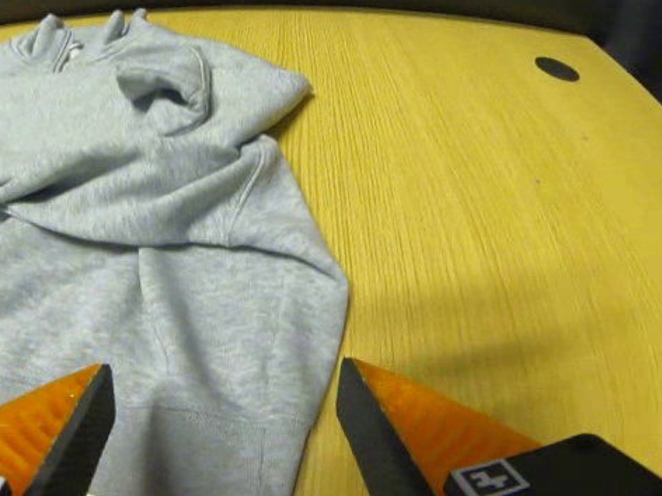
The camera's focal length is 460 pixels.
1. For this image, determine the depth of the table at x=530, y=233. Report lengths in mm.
264mm
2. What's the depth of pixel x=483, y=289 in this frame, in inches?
9.2in
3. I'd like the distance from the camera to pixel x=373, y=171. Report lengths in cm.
28.8cm
